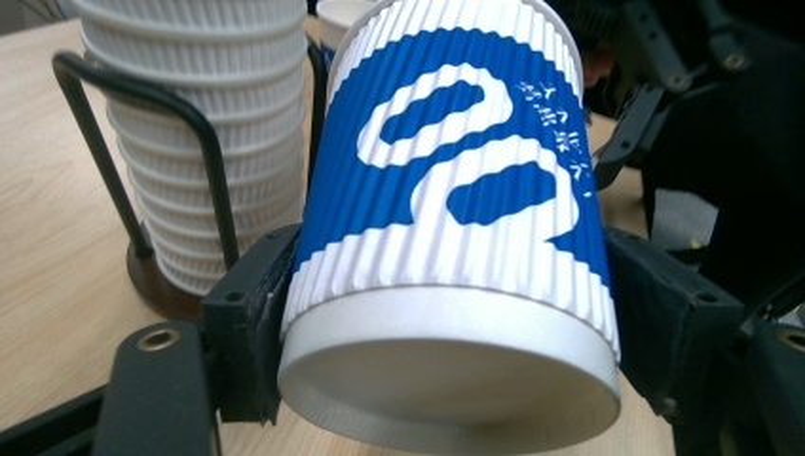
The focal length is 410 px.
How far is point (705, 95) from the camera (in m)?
0.161
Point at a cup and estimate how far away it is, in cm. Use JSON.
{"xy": [450, 348], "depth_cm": 5.5}
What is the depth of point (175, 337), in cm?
6.4
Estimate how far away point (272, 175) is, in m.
0.180
